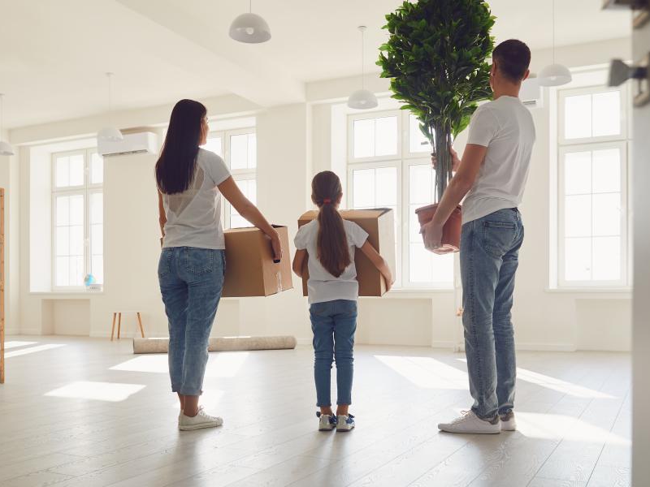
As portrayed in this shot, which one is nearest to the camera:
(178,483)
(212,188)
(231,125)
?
(178,483)

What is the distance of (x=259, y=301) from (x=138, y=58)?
3.20 m

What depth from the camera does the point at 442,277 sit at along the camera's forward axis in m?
8.04

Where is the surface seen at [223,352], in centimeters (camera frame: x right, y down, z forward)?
(-103, 111, 696)

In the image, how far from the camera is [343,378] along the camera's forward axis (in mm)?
2822

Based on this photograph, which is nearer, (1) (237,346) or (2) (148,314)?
(1) (237,346)

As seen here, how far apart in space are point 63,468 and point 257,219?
120cm

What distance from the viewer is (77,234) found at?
10.8 m

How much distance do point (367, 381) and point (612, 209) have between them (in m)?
4.16

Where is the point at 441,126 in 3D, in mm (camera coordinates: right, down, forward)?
(509, -512, 2969)

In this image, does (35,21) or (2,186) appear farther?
(2,186)

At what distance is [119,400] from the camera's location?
3.89m

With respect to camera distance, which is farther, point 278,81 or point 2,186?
point 2,186

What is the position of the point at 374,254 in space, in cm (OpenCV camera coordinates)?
(21, 5, 288)

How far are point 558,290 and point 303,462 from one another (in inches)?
211

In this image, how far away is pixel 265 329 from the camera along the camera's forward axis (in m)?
8.44

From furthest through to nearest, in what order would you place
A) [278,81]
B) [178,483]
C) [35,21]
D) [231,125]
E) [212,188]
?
[231,125]
[278,81]
[35,21]
[212,188]
[178,483]

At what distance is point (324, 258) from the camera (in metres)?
2.79

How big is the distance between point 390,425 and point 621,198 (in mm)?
5377

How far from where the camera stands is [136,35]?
5.98 metres

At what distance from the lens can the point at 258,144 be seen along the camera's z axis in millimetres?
8592

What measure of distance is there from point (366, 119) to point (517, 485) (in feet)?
22.9

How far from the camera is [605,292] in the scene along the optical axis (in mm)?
6936
